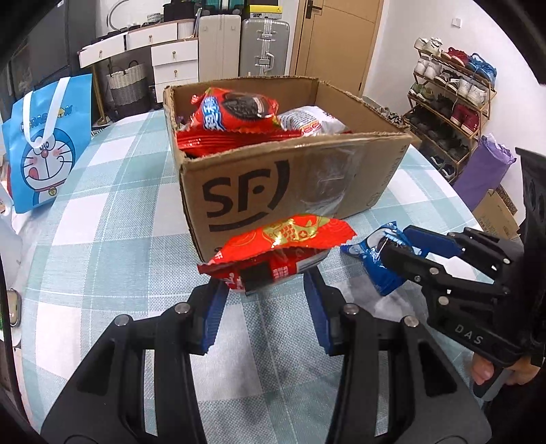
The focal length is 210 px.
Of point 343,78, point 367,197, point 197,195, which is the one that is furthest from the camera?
point 343,78

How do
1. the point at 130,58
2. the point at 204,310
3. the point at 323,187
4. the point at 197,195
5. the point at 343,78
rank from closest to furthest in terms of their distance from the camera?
the point at 204,310 → the point at 197,195 → the point at 323,187 → the point at 130,58 → the point at 343,78

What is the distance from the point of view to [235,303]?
6.80 inches

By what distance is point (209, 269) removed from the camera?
0.291 ft

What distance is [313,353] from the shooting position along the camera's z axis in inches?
5.80

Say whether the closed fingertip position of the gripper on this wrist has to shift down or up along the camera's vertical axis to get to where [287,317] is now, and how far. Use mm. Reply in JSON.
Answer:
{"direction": "down", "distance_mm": 56}

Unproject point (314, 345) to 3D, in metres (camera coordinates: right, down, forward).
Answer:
(0.041, 0.113, 0.152)

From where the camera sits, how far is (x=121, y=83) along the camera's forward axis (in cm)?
120.7

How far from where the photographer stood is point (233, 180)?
0.125 m

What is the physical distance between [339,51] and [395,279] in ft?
8.014

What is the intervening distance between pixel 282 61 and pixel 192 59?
2.320ft

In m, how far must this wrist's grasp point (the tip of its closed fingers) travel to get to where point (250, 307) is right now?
0.064

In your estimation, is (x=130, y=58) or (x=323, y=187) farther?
(x=130, y=58)

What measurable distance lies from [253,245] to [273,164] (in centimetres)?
5.9

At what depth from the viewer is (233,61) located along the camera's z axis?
131.7cm

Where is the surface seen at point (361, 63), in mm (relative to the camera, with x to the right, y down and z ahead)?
(1123, -1794, 1825)

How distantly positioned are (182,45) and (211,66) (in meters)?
0.317

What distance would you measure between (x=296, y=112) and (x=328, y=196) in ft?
0.430

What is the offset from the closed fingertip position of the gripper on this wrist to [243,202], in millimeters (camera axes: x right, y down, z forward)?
(-16, -43, 13)

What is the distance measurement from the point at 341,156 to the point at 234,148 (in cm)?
7.9

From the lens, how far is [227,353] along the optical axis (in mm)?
142

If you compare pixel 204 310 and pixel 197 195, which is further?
pixel 197 195

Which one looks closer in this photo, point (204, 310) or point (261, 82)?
point (204, 310)

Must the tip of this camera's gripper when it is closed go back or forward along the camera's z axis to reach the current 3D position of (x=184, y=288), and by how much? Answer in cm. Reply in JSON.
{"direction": "forward", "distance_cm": 4.5}

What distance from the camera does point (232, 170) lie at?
0.389 ft

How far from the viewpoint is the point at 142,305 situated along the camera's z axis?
6.18 inches

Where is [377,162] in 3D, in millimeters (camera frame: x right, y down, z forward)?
(102, -48, 171)
